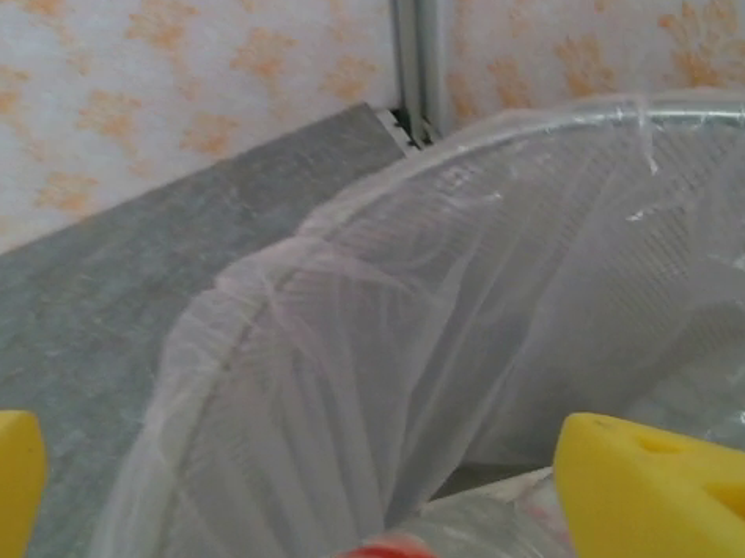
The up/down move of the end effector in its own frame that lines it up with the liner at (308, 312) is 0.04 m down.
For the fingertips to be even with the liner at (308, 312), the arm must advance 0.08 m.
